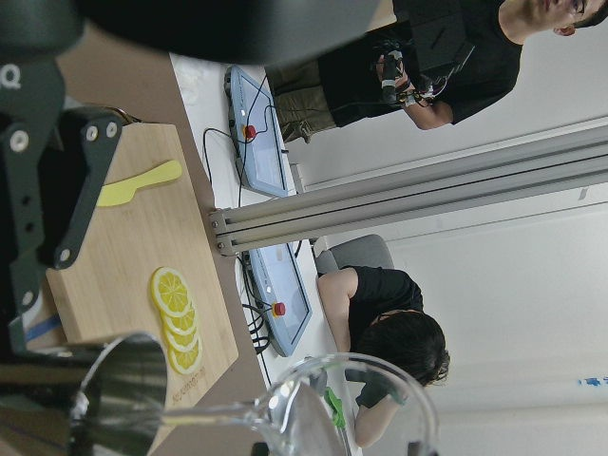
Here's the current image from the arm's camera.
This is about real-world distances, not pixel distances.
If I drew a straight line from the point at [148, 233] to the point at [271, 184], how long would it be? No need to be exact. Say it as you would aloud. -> sixty-two centimetres
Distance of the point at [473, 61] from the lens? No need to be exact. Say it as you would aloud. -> one hundred forty-four centimetres
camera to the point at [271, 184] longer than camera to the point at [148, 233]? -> yes
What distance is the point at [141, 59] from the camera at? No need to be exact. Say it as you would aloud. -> fifty-six centimetres
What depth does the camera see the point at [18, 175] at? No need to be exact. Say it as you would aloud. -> twelve centimetres
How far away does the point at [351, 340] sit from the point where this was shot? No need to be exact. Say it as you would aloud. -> one hundred forty-two centimetres
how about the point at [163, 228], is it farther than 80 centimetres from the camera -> no
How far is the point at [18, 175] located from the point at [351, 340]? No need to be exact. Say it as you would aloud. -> one hundred thirty-eight centimetres
